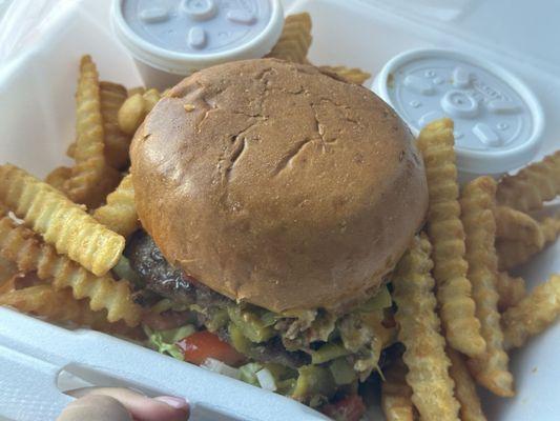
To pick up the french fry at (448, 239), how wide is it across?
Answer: 11 mm
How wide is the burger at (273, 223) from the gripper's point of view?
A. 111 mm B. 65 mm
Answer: A
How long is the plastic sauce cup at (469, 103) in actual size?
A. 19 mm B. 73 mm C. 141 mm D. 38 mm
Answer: B
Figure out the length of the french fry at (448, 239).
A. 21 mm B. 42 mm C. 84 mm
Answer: C
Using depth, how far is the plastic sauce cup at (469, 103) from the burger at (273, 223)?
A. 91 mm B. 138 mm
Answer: B
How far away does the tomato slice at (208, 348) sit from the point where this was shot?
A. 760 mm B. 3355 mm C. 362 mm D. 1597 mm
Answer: C
